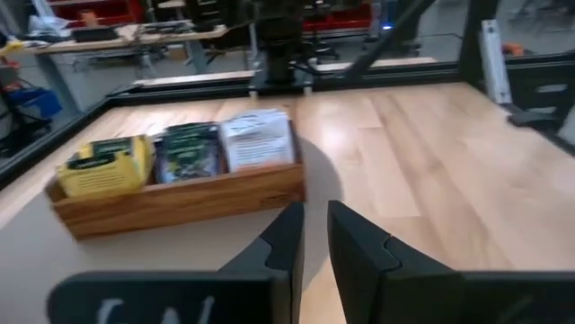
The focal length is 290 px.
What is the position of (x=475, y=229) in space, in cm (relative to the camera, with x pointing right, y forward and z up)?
(16.9, 26.2, -5.8)

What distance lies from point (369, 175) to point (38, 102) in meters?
3.242

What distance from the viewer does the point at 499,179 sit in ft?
1.035

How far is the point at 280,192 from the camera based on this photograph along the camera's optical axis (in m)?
0.294

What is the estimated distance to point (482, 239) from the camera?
0.252m

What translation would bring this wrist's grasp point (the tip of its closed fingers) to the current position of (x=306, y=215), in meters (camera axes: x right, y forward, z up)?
(0.007, 0.185, -0.032)

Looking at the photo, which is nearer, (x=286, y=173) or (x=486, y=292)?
(x=486, y=292)

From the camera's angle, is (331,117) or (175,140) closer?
(175,140)

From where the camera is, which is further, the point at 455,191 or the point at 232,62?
the point at 232,62

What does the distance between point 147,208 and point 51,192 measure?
8.5cm

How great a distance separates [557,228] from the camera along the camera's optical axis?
0.838 feet

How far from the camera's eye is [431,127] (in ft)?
1.385

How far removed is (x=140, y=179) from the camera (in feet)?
0.929

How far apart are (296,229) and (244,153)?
0.223 metres

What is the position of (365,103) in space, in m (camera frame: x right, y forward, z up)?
(0.132, 0.512, 0.108)

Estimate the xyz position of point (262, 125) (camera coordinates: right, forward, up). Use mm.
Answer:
(-27, 295, 40)

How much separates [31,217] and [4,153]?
8.710 feet

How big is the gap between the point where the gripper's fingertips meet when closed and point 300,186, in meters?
0.182

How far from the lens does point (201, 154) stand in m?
0.312

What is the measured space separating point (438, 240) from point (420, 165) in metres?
0.118

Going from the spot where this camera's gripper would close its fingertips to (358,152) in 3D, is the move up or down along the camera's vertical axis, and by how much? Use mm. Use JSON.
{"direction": "up", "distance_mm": 35}

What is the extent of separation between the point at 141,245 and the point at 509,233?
340mm

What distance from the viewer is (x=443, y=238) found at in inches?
10.13

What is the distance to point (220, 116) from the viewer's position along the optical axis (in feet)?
1.707

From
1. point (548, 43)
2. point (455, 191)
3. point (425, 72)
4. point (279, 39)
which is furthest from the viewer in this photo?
point (548, 43)

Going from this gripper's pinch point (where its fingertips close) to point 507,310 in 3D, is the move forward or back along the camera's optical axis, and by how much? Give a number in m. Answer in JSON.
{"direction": "back", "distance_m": 0.074}

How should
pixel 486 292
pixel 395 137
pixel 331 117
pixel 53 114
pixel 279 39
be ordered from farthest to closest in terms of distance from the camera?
pixel 53 114 > pixel 279 39 > pixel 331 117 > pixel 395 137 > pixel 486 292
